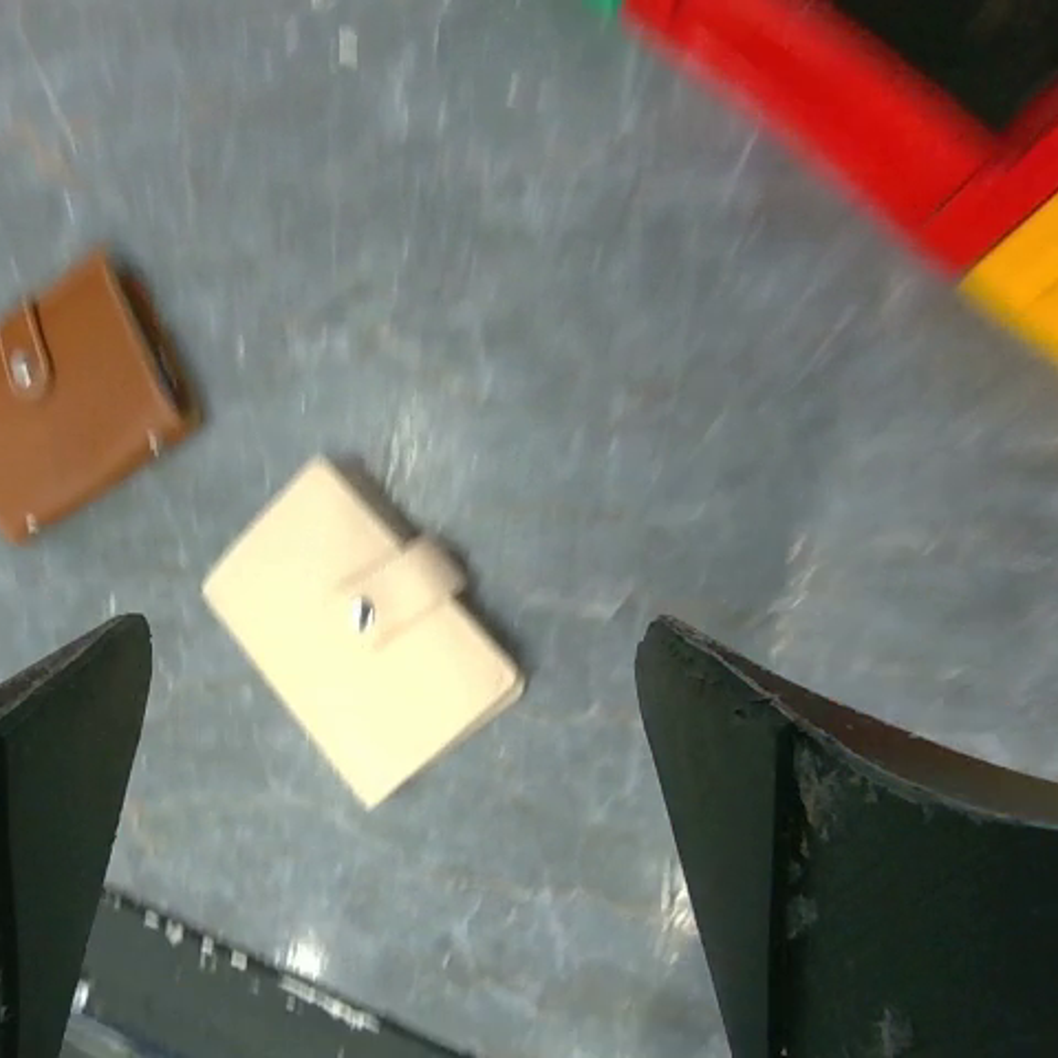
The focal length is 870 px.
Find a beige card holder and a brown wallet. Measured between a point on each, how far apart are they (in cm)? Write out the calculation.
Beige card holder: at (344, 611), depth: about 30.6 cm
Brown wallet: at (76, 395), depth: about 33.7 cm
Gap in the image plane: about 13.5 cm
Depth gap = 33.7 - 30.6 = 3.1 cm
Distance = sqrt(gap in the image plane^2 + depth gap^2) = sqrt(13.5^2 + 3.1^2) = 13.9 cm
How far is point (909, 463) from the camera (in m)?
0.257
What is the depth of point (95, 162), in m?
0.345
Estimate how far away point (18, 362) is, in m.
0.342
